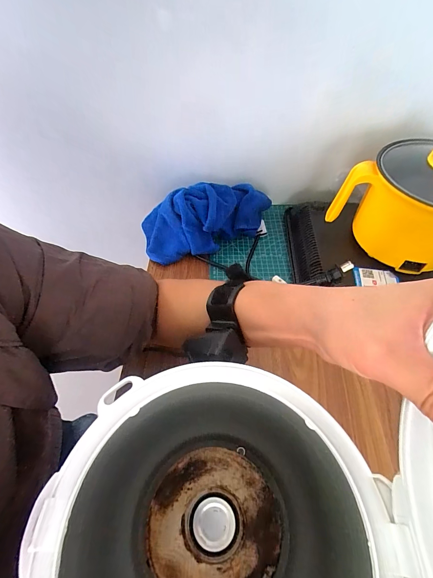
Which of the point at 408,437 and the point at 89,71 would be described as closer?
the point at 408,437

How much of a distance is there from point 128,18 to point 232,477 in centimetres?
44.1

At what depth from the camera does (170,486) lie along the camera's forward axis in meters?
0.258

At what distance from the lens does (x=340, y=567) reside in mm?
211

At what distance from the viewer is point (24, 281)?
236 mm

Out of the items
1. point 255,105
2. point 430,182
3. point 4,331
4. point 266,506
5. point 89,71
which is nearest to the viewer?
point 4,331

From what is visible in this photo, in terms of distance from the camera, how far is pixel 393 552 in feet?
0.540

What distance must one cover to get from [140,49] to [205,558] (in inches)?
19.18

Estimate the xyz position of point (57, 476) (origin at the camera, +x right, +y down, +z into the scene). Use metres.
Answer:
(-0.100, 0.118, 0.181)

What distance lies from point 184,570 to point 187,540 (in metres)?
0.018

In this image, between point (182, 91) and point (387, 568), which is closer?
point (387, 568)

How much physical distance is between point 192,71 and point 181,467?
39.9cm

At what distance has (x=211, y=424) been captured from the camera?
284 millimetres

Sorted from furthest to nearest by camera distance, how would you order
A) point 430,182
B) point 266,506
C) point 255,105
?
point 430,182, point 255,105, point 266,506

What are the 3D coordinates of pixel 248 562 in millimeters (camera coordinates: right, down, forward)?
(26, 216, 229)

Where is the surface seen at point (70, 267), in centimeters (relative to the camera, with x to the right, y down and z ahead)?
(-14.0, -2.0, 27.7)

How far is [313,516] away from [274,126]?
448 mm

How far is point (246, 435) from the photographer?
0.283m

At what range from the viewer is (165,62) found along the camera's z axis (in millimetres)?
313

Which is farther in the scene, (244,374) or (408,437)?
(244,374)

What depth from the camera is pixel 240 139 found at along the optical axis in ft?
1.481

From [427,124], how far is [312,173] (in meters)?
0.181

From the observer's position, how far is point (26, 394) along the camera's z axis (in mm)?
240
